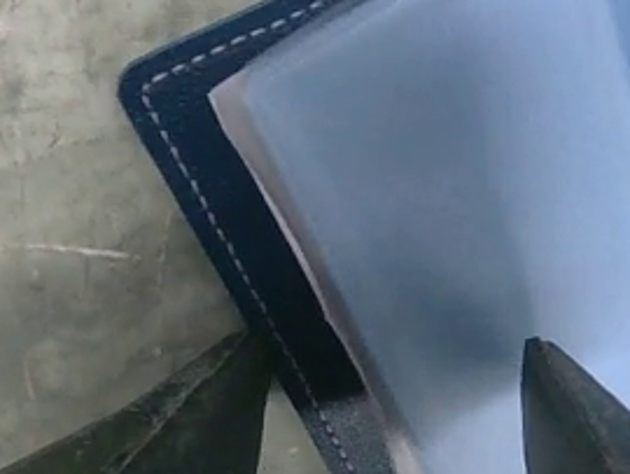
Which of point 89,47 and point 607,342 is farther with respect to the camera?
point 607,342

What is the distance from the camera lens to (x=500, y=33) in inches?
5.33

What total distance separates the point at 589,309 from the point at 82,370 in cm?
8.5

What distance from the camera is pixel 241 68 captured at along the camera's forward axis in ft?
0.441

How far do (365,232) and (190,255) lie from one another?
1.09 inches

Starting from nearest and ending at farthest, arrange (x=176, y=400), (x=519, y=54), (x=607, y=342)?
1. (x=176, y=400)
2. (x=519, y=54)
3. (x=607, y=342)

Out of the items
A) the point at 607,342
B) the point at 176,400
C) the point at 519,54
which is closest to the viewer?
the point at 176,400

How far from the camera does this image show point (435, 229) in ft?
0.470

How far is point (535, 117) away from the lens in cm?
14.1

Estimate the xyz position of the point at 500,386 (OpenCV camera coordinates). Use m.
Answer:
(0.033, 0.026, 0.158)

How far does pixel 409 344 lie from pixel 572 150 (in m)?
0.041

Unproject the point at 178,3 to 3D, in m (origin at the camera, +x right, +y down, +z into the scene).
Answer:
(-0.019, -0.033, 0.132)

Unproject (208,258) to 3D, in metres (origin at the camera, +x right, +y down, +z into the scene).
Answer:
(-0.016, 0.003, 0.146)

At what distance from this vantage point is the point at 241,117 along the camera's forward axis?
0.429ft

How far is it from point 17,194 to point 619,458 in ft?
0.296

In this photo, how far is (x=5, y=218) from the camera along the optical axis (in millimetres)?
137

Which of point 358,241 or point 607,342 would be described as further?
point 607,342

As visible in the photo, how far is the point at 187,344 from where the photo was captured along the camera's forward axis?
0.152 meters

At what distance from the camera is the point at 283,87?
129 mm

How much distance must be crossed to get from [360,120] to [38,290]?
0.054m

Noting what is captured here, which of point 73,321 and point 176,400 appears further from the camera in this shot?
point 73,321

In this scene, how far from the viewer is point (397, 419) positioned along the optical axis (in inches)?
6.10
